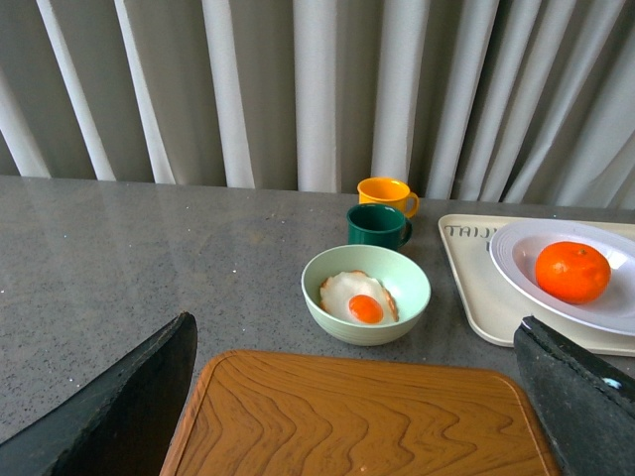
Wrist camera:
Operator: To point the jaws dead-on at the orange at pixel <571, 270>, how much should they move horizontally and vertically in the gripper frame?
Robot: Right by 26.5 cm, down by 16.6 cm.
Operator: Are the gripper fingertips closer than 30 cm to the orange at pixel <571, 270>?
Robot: No.
